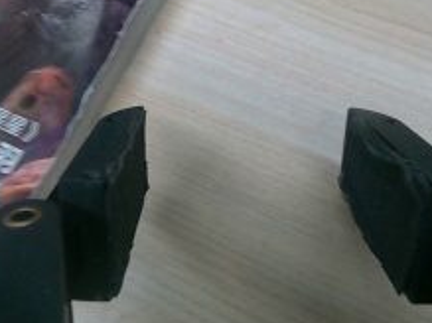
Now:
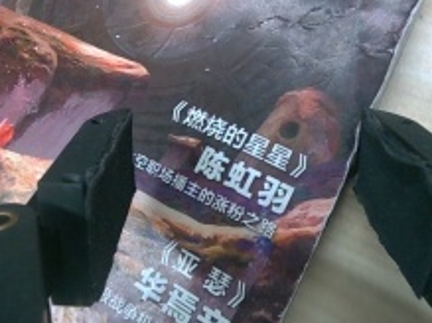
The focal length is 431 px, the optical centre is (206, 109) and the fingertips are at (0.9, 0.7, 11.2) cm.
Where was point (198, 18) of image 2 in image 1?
out of view
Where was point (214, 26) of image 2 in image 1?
out of view
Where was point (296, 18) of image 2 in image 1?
[52, 10]
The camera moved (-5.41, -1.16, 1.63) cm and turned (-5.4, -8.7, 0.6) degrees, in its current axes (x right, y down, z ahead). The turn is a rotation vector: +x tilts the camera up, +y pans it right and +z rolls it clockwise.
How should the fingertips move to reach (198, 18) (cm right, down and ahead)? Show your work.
In image 1: out of view, so can't triangulate
Depth by eye ~ 12.9 cm
Right of the camera = (x - centre x) * depth / focal length = (198 - 206) * 12.9 / 431 = -0.2 cm
Down from the camera = (y - centre y) * depth / focal length = (18 - 109) * 12.9 / 431 = -2.7 cm
From the fingertips = (right, down, depth) - fingertips = (-0.2, -2.7, 12.9) - (0.9, 0.7, 11.2) = (-1.1, -3.4, 1.7) cm
Between the fingers? no
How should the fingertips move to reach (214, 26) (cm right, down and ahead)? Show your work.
In image 1: out of view, so can't triangulate
Depth by eye ~ 12.6 cm
Right of the camera = (x - centre x) * depth / focal length = (214 - 206) * 12.6 / 431 = 0.2 cm
Down from the camera = (y - centre y) * depth / focal length = (26 - 109) * 12.6 / 431 = -2.4 cm
From the fingertips = (right, down, depth) - fingertips = (0.2, -2.4, 12.6) - (0.9, 0.7, 11.2) = (-0.7, -3.1, 1.4) cm
Between the fingers? no
